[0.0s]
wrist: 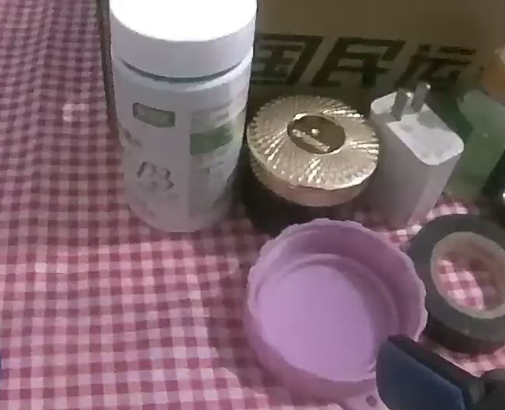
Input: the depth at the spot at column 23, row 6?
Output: ~14.2 in.
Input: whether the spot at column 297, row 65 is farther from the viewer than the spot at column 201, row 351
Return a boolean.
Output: True
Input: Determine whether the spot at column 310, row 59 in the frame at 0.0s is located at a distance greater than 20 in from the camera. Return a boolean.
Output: False
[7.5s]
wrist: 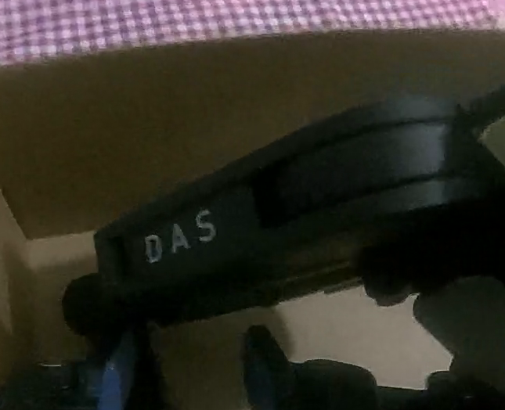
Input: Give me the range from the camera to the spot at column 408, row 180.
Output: ~3.8 in.
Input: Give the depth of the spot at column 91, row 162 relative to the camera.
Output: ~8.5 in.
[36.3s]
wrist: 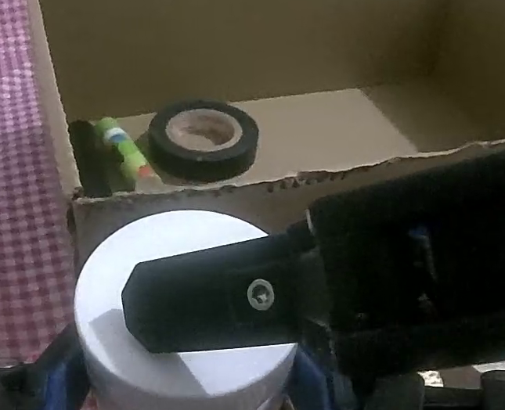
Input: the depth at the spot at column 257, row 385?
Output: ~4.4 in.
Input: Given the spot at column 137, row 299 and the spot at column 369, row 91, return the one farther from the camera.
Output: The spot at column 369, row 91.
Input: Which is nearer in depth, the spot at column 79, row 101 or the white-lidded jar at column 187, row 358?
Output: The white-lidded jar at column 187, row 358.
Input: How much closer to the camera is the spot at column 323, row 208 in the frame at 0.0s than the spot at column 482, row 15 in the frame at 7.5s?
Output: 4.7 in.
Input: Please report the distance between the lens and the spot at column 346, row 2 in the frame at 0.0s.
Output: ~9.4 in.
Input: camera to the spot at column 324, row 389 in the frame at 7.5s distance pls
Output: ~4.0 in.
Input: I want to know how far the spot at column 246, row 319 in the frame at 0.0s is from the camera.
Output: ~8.8 in.
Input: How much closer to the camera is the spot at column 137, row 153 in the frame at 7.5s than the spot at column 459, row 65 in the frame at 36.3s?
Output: 8.2 in.
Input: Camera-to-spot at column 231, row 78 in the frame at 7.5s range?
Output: ~7.7 in.
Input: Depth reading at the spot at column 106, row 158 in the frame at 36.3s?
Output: ~12.9 in.
